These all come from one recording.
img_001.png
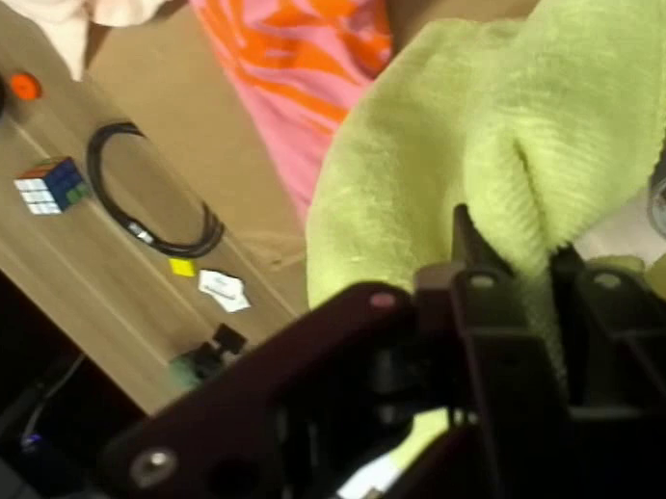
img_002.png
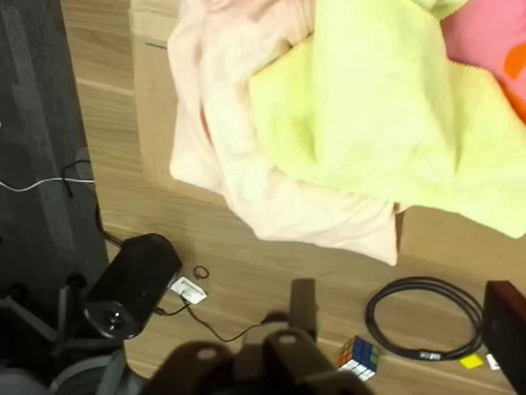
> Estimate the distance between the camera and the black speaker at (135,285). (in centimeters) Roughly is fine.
89 cm
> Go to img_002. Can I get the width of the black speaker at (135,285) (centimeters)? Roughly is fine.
11 cm
